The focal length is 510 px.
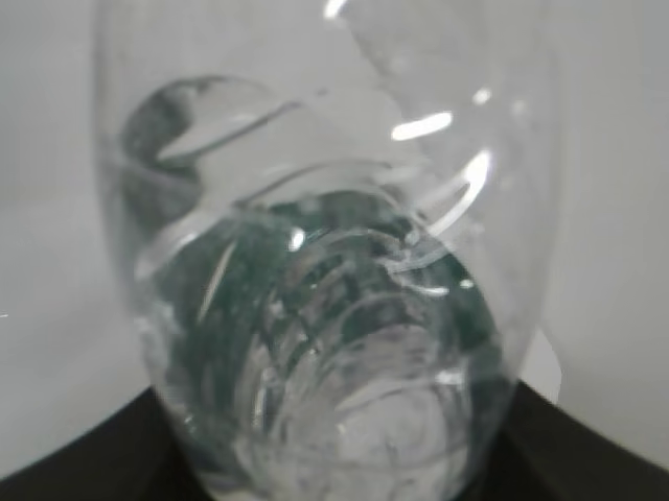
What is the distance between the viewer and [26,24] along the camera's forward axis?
245 mm

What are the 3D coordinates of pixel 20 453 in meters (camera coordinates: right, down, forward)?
(-0.110, 0.077, 0.179)

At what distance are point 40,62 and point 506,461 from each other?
261 millimetres

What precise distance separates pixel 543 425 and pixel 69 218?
210 mm

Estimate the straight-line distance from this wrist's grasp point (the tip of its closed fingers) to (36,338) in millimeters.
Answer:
137

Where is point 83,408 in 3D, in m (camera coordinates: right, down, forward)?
(-0.097, 0.068, 0.197)

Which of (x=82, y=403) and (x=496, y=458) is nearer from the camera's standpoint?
(x=496, y=458)

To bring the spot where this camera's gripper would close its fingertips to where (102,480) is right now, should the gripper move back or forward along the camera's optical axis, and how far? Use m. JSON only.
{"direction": "back", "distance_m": 0.059}

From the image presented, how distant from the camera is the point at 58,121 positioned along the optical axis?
237 millimetres

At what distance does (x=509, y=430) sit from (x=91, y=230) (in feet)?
0.672

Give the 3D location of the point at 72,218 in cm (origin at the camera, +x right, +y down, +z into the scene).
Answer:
(-11.5, -0.5, 22.4)

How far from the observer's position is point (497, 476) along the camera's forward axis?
77 millimetres

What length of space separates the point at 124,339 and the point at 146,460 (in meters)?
0.165

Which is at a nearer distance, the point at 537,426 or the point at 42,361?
the point at 537,426

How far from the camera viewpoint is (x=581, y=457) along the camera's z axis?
6.7 centimetres

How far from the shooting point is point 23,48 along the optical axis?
24.0cm

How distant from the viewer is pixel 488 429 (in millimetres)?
82

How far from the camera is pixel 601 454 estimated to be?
6.8 cm

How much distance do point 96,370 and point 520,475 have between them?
18.5cm

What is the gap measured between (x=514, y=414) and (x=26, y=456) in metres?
0.175

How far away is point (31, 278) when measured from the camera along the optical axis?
204 mm

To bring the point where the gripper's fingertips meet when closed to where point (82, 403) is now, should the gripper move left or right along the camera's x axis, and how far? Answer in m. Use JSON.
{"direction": "left", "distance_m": 0.096}

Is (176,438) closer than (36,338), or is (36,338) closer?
(176,438)

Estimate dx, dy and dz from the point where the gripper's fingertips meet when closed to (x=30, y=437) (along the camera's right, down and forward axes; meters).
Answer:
(-0.107, 0.048, 0.061)

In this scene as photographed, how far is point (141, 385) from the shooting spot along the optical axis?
0.214m
